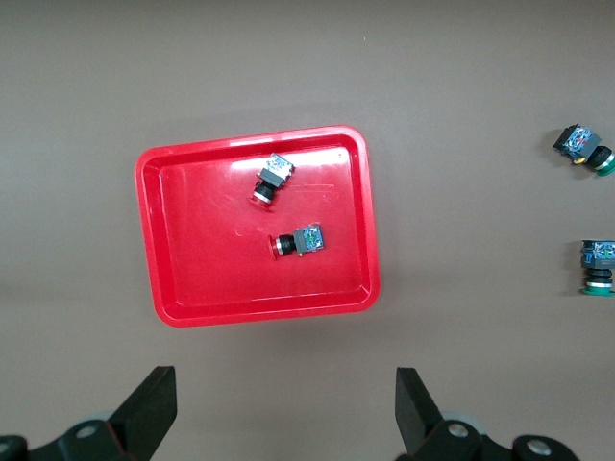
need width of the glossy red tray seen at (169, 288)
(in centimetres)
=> My estimate is 32.9 centimetres.
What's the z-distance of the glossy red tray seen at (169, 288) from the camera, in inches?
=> Approximately 21.9 inches.
